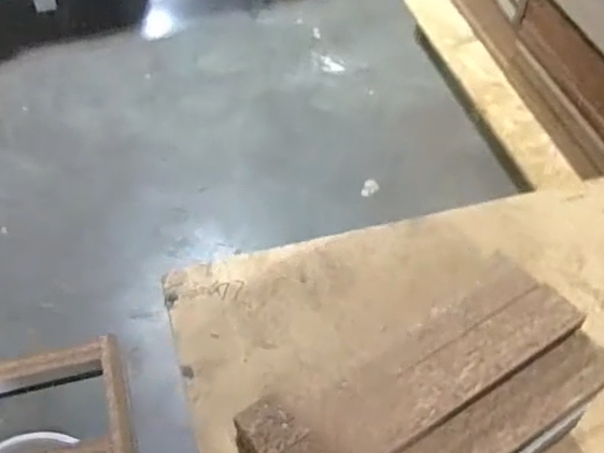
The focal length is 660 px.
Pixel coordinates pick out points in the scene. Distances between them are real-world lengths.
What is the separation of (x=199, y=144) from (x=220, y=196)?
0.758 feet

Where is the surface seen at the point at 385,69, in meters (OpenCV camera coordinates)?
(0.298, -0.571, 2.567)

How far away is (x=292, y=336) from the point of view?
78.3 centimetres

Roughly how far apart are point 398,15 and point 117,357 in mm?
1998

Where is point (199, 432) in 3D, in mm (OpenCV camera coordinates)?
(-116, 231, 716)

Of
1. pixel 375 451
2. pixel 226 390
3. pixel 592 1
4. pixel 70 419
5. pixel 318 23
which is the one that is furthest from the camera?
pixel 318 23

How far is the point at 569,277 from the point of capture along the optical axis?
854mm

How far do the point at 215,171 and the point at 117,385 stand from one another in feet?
4.28

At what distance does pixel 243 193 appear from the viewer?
2328 millimetres

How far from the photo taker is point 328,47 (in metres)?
2.71

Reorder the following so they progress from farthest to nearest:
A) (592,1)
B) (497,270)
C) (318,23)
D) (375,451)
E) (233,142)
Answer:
(318,23) → (233,142) → (592,1) → (497,270) → (375,451)

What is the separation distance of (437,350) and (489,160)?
1609mm

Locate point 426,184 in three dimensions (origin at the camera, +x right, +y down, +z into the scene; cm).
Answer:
(38.2, -12.3, 214.7)

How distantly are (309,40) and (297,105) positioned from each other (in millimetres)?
357

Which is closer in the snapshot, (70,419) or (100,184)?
(70,419)

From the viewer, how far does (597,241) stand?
35.52 inches

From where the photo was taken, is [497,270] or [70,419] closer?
[497,270]

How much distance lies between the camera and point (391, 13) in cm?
276.1

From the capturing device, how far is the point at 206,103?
2.54 m

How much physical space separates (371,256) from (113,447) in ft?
1.83

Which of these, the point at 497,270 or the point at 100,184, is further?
the point at 100,184

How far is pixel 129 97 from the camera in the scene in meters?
2.51

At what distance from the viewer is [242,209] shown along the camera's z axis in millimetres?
2280
